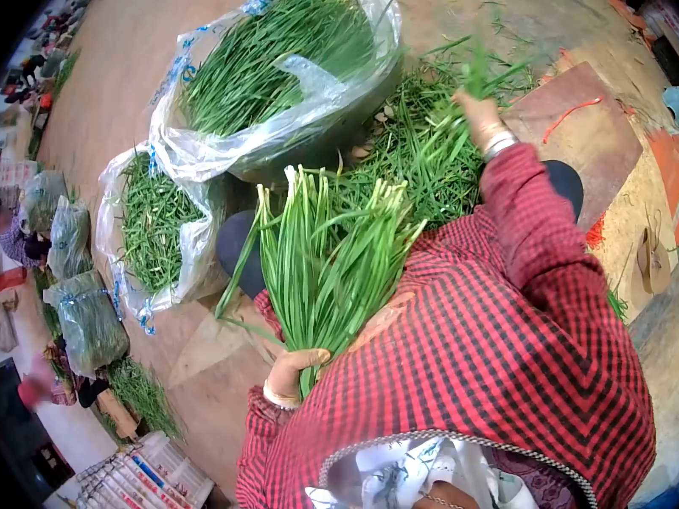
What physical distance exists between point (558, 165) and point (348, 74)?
16.00 inches

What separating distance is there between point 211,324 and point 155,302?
1.317 feet

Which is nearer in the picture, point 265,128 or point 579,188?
point 579,188

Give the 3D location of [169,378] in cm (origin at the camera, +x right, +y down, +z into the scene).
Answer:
(-99.3, 69.9, 113.2)

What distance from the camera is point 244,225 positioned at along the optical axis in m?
0.399

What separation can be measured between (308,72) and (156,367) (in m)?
1.631

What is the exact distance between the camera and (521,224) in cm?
25.1

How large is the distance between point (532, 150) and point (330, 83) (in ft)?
1.147

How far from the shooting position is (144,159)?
2.047ft

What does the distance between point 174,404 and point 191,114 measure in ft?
4.986

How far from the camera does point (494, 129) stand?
29.6 centimetres

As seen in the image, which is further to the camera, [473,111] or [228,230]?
[228,230]

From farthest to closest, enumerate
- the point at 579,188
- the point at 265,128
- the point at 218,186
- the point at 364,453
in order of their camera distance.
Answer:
the point at 218,186
the point at 265,128
the point at 579,188
the point at 364,453

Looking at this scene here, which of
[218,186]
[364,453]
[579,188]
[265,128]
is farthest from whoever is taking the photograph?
[218,186]

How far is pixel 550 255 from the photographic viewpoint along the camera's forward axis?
20.8 cm

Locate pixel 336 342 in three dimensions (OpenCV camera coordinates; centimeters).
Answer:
(-0.5, 12.0, 34.3)

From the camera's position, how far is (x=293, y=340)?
0.342m

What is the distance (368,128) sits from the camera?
2.113ft

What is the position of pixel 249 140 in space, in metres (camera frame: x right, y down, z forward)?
(-0.184, -0.227, 0.464)

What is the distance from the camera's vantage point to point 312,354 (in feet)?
1.084

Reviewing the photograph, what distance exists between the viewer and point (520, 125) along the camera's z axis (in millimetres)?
391

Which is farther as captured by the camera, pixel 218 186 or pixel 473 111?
pixel 218 186

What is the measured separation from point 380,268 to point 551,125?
50.8cm
